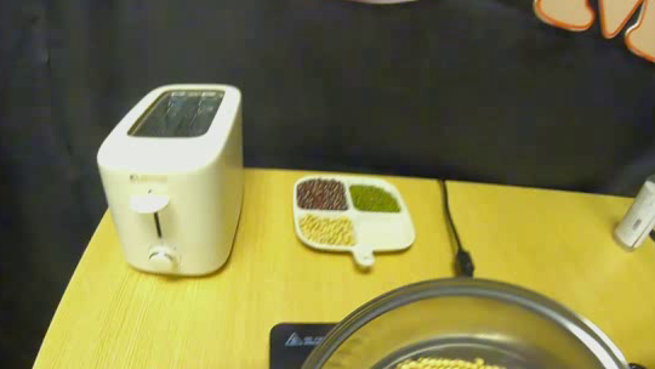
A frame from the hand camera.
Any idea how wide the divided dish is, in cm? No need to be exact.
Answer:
Approximately 16 cm
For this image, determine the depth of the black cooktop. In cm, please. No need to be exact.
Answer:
Approximately 31 cm
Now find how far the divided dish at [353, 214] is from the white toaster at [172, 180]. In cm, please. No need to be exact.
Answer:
Approximately 26 cm
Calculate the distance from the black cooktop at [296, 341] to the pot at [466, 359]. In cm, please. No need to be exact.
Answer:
Approximately 14 cm
